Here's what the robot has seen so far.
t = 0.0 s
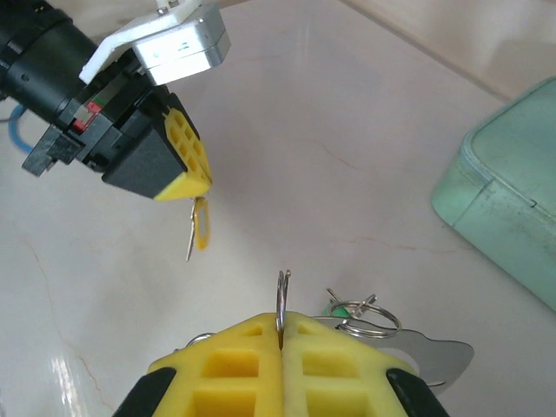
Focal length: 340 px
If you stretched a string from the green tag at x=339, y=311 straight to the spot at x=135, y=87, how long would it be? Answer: The straight-line distance between the green tag at x=339, y=311 and the spot at x=135, y=87 is 25.9 cm.
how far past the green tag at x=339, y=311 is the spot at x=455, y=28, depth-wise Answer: Along the optical axis, the spot at x=455, y=28 is offset behind the green tag at x=339, y=311 by 23.8 cm.
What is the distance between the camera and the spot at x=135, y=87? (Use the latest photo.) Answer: The camera is separated from the spot at x=135, y=87 by 20.1 cm.
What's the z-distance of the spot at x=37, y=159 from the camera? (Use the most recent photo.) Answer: The range from the camera to the spot at x=37, y=159 is 18.7 cm.
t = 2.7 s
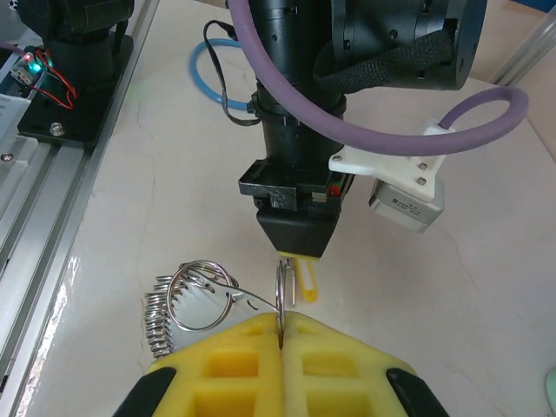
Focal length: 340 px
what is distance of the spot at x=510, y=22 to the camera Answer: The range from the camera to the spot at x=510, y=22 is 66.1 cm.
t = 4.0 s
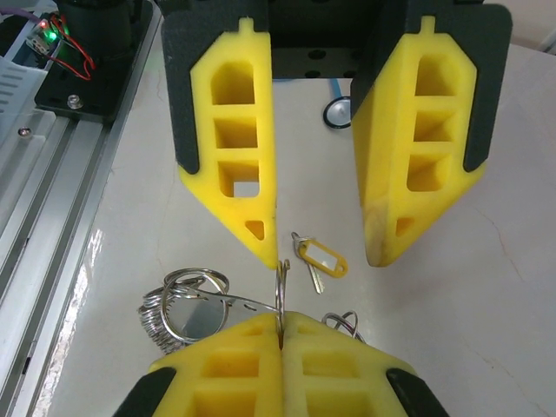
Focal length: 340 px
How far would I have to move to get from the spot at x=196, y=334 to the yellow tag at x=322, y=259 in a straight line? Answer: Measured point to point, the spot at x=196, y=334 and the yellow tag at x=322, y=259 are 12.5 cm apart.
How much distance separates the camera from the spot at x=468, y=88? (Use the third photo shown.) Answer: Seen from the camera, the spot at x=468, y=88 lies at a depth of 8.4 cm.
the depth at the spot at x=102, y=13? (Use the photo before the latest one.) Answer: The spot at x=102, y=13 has a depth from the camera of 30.4 cm.
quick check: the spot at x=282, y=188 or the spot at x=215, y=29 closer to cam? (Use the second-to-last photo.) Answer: Depth-wise, of the spot at x=282, y=188 and the spot at x=215, y=29, the nearer is the spot at x=282, y=188.
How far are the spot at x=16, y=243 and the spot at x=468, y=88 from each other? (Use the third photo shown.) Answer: The distance separating the spot at x=16, y=243 and the spot at x=468, y=88 is roughly 30.3 cm.
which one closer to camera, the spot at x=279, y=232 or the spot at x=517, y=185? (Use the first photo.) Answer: Looking at the spot at x=279, y=232 and the spot at x=517, y=185, the camera sits closer to the spot at x=517, y=185.
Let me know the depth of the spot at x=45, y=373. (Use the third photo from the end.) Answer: Looking through the camera, the spot at x=45, y=373 is about 29.5 cm away.
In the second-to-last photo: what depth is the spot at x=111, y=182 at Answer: The z-distance from the camera to the spot at x=111, y=182 is 33.1 cm.
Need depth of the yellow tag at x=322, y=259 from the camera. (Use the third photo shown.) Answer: The camera sees the yellow tag at x=322, y=259 at a depth of 30.9 cm.
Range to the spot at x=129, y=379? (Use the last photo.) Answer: In camera coordinates, the spot at x=129, y=379 has a depth of 23.0 cm.
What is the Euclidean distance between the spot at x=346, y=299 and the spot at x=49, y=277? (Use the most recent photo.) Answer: The spot at x=49, y=277 lies at a distance from the spot at x=346, y=299 of about 23.4 cm.
